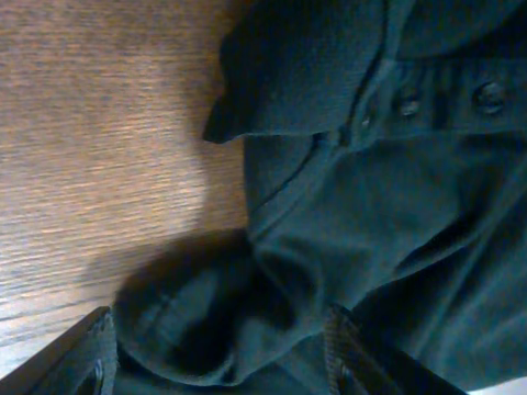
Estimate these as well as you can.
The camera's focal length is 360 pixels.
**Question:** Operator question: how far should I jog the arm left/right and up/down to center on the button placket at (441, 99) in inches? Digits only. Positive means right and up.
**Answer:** 3.4, 1.8

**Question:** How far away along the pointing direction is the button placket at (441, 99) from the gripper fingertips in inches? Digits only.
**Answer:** 2.7

